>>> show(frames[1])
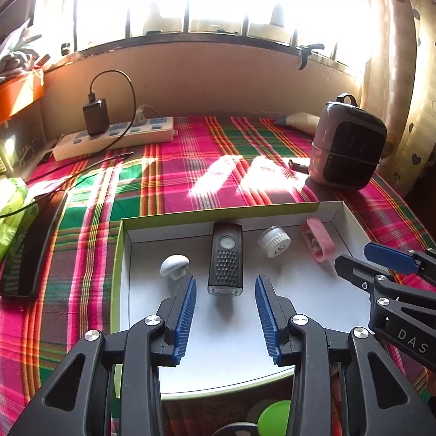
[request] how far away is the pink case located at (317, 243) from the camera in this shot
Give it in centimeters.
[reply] 20.0 centimeters
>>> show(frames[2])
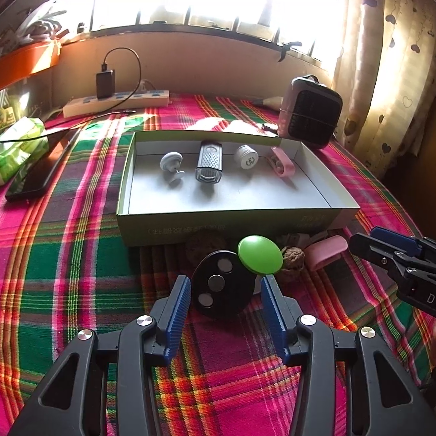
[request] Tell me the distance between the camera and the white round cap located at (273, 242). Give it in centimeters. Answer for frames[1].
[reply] 18.0 centimeters
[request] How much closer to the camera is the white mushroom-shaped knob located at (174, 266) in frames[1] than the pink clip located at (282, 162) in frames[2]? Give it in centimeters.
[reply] 9.2 centimeters
